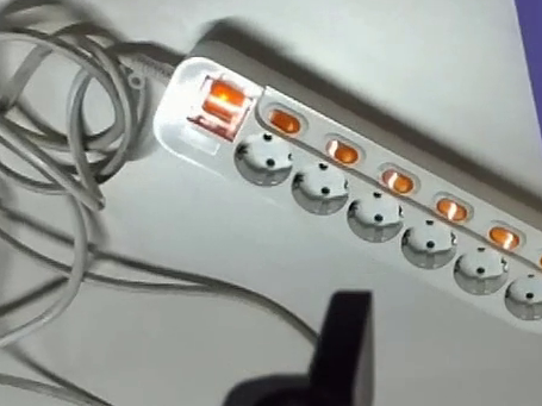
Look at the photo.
[request] distance from the spot at <1, 243> to the spot at <337, 116>? Answer in centimetres.
[reply] 28.7 cm
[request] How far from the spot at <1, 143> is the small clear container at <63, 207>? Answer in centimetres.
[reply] I can't find the small clear container in this picture.
[request] For this image, determine the depth of the spot at <148, 66>. Answer in centimetres.
[reply] 60.6 cm
[request] How far off is the larger lit red switch from whoever took this picture? Answer in centimetres.
[reply] 58.2 cm
